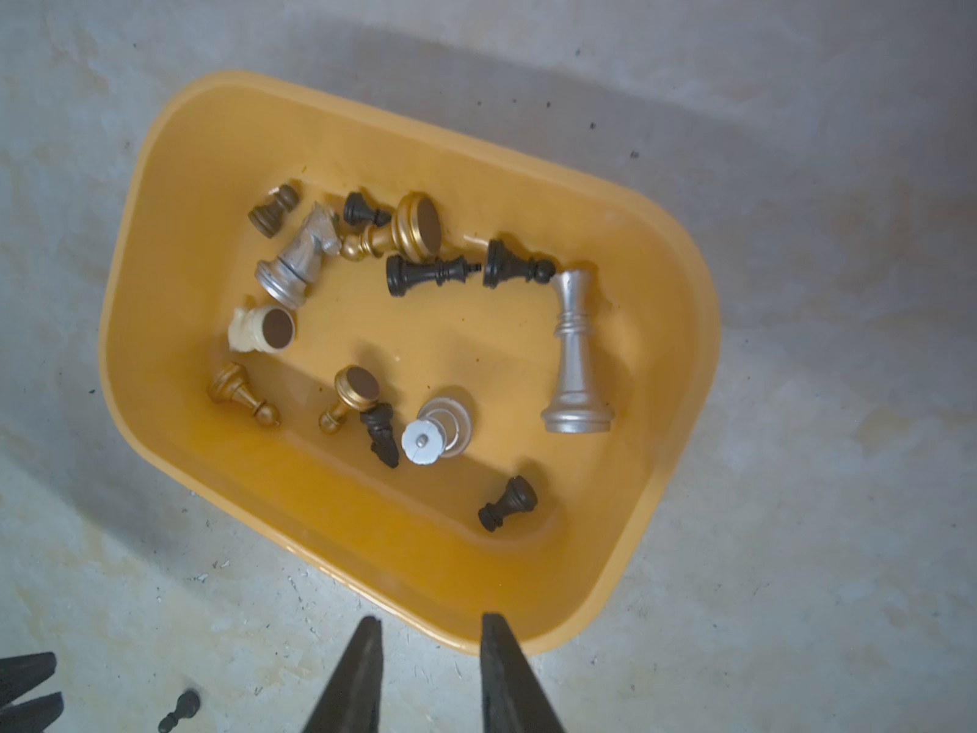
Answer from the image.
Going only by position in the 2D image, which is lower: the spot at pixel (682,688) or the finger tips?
the spot at pixel (682,688)

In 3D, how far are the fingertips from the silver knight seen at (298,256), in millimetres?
175 millimetres

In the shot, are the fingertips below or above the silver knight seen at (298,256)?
below

